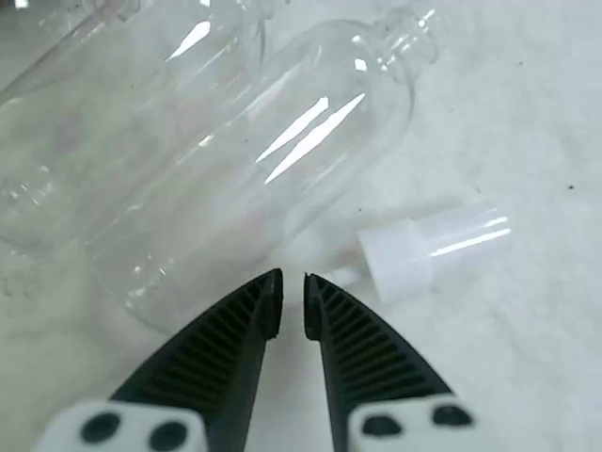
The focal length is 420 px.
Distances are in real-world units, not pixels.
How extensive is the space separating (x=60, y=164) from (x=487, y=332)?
153 mm

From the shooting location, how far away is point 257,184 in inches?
5.63

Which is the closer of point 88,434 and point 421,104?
point 88,434

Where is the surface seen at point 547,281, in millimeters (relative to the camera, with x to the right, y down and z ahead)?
(76, 18, 138)

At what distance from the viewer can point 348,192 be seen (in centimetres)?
14.4

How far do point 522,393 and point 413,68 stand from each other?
0.112 meters

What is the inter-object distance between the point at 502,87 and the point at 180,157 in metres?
0.112

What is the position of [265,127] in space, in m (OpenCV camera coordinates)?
(-0.016, -0.034, 0.145)

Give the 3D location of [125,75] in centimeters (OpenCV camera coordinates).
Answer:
(-6.5, -5.3, 14.9)

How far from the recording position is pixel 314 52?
0.482 feet

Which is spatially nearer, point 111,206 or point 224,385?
point 224,385

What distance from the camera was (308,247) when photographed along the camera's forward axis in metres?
0.144

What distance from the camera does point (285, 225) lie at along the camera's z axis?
5.66 inches

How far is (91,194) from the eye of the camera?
0.473ft

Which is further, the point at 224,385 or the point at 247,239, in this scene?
the point at 247,239

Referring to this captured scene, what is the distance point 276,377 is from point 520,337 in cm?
8.0

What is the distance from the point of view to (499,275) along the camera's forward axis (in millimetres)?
138

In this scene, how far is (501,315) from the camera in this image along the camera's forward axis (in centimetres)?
13.7

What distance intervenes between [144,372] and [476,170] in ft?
0.375

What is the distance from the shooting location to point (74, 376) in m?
0.138

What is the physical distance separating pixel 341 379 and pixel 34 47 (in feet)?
0.509
